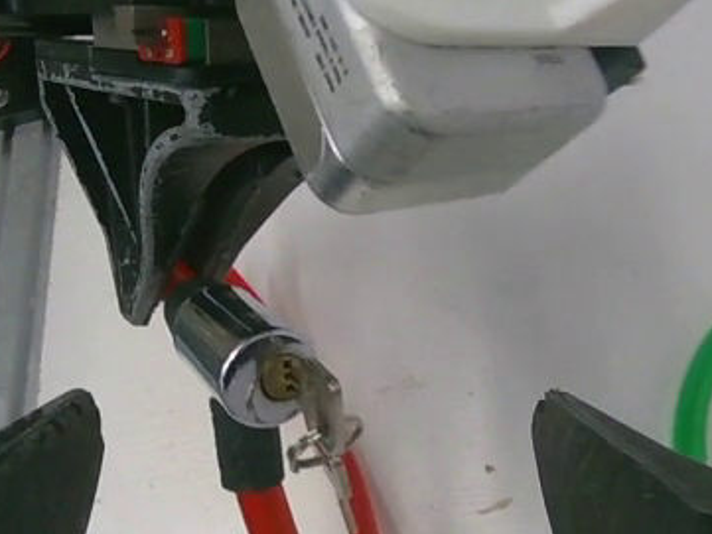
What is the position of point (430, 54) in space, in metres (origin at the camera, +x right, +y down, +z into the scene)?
(0.009, -0.026, 0.096)

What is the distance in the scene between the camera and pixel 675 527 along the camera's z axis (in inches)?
3.56

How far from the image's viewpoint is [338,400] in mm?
172

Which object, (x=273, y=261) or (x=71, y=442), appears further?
(x=273, y=261)

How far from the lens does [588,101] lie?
0.354 feet

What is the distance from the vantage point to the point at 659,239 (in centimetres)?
35.9

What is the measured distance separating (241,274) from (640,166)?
20.6 centimetres

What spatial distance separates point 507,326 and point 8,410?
270 mm

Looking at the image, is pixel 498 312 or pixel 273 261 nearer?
pixel 498 312

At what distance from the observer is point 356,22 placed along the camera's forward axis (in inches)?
3.74

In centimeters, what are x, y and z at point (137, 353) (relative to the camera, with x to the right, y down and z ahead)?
(-11.6, 4.6, 40.0)

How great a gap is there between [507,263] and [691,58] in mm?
143

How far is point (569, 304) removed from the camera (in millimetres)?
356

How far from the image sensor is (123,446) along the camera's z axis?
1.241ft

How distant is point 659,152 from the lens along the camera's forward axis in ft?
1.245

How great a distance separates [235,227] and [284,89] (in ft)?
0.350

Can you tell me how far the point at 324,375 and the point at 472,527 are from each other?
0.179 m

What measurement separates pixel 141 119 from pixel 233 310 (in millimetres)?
53

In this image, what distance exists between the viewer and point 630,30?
0.113 m

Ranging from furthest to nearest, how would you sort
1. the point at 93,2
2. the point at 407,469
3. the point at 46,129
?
the point at 46,129, the point at 407,469, the point at 93,2

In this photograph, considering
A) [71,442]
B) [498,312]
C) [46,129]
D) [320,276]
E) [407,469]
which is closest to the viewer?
[71,442]

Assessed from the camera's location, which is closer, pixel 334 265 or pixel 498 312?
pixel 498 312

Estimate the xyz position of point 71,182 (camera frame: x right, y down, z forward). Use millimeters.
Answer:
(-173, -51, 464)
